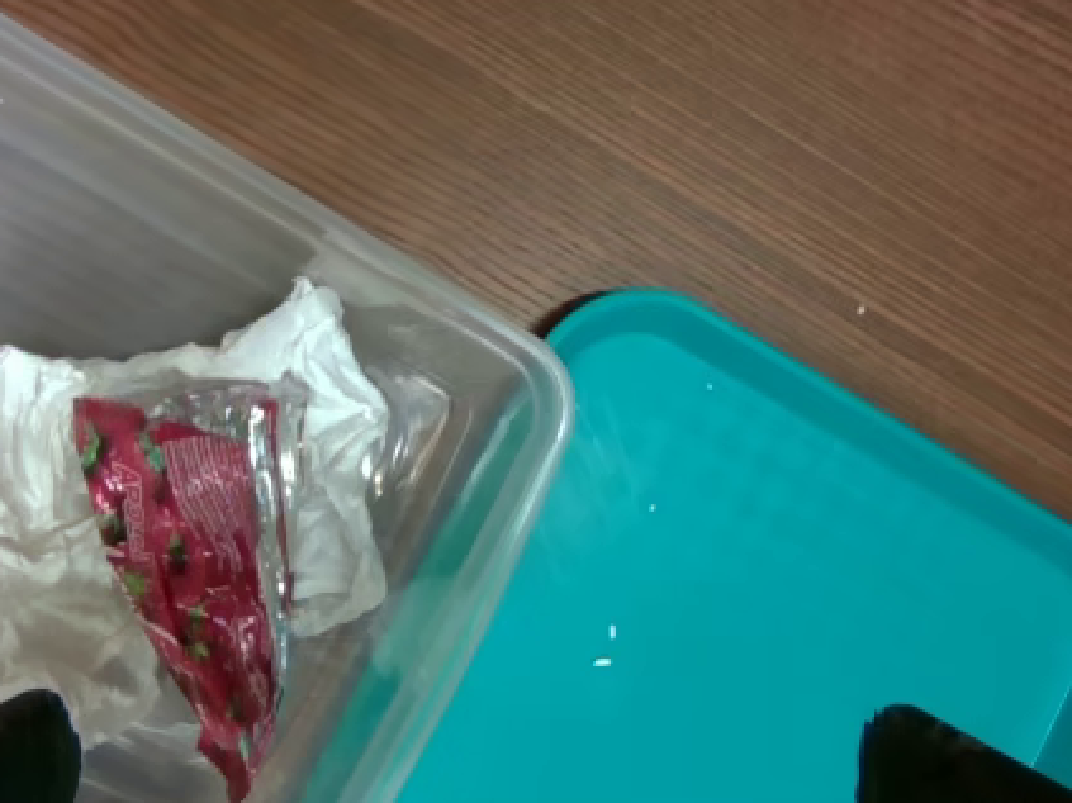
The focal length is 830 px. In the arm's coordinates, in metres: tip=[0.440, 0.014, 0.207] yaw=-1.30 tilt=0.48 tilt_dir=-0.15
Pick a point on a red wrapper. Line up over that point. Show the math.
Red wrapper: pixel (183, 464)
Where the gripper would land: (357, 536)
Gap right in the image ≈ -0.051 m
Gap up in the image ≈ 0.023 m
Image right, in the arm's axes = (cos(yaw), sin(yaw)) = (cos(-1.30), sin(-1.30)) = (0.267, -0.964)
Image up, in the arm's axes = (-sin(yaw), cos(yaw)) = (0.964, 0.267)
Move = gap right · image right + gap up · image up = -0.051 · (0.267, -0.964) + 0.023 · (0.964, 0.267) = (0.009, 0.055) m
Goal = tip + move = (0.440, 0.014) + (0.009, 0.055) = (0.449, 0.069) m
Length of the move = √(0.009² + 0.055²) = 0.056 m
Already lined up (within 0.02 m)? 0.056 ≥ 0.02, so no
